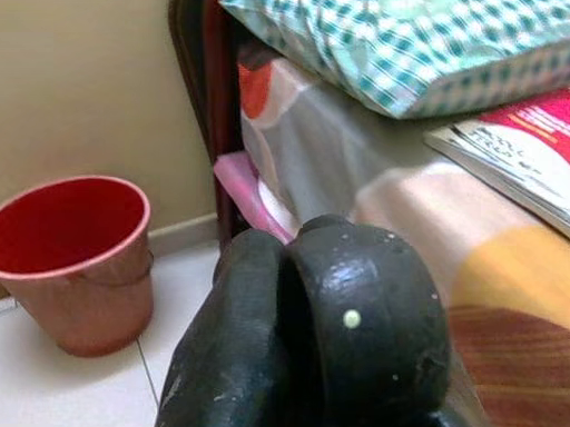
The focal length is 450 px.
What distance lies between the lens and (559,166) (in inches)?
17.65

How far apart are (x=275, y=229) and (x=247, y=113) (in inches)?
7.74

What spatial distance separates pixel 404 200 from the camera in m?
0.452

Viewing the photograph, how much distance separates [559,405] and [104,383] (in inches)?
30.32

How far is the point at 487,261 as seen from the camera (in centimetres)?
38.5

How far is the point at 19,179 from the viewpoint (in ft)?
2.743

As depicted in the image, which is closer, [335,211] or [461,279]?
[461,279]

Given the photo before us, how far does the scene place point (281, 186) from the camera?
0.688 metres

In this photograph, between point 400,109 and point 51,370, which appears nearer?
point 400,109

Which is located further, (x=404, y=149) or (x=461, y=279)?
(x=404, y=149)

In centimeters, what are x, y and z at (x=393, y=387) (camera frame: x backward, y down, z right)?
(-6.7, 2.6, 1.6)

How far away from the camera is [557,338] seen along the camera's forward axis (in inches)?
13.38

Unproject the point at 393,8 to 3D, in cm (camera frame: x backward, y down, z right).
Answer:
(-47.7, -21.3, 11.3)

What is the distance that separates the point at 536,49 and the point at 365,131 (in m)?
0.198

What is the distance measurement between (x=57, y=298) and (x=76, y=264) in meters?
0.211

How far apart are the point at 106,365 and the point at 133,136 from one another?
1.493 ft

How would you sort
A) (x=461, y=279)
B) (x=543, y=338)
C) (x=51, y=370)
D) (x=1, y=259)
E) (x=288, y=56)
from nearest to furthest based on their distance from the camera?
(x=543, y=338)
(x=461, y=279)
(x=288, y=56)
(x=1, y=259)
(x=51, y=370)

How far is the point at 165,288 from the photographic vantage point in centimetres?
102.1

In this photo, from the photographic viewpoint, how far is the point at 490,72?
1.549 ft

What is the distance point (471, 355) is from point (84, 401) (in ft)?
2.355

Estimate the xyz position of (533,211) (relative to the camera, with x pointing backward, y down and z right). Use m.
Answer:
(-0.405, -0.001, 0.219)

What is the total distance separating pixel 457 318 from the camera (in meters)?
0.409

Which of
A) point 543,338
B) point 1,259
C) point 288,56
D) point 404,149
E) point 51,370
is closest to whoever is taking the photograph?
point 543,338
